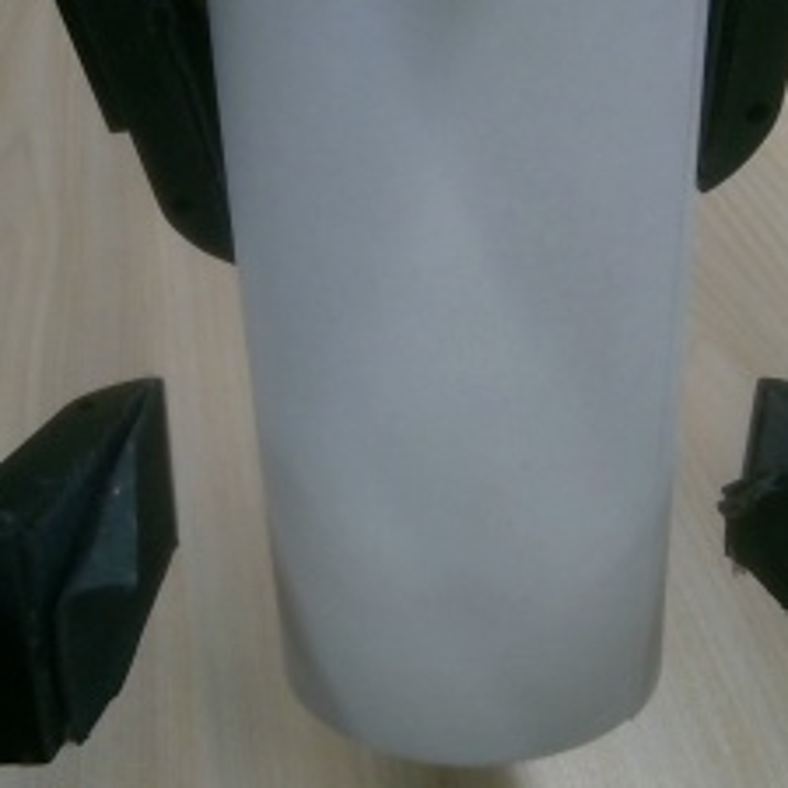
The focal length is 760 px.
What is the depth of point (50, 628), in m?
0.062
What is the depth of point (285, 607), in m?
0.092
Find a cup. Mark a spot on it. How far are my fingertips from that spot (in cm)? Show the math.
Where the fingertips would meet: pixel (444, 412), depth: about 11.2 cm
Cup: pixel (457, 348), depth: about 7.1 cm
Forward = object depth - fingertip depth = 7.1 - 11.2 = -4.1 cm
Right of the fingertips: about -0.2 cm
Down from the fingertips: about -0.8 cm
Straight-line distance = sqrt(forward^2 + right^2 + down^2) = sqrt((-4.1)^2 + (-0.2)^2 + (-0.8)^2) = 4.2 cm
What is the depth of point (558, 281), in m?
0.069
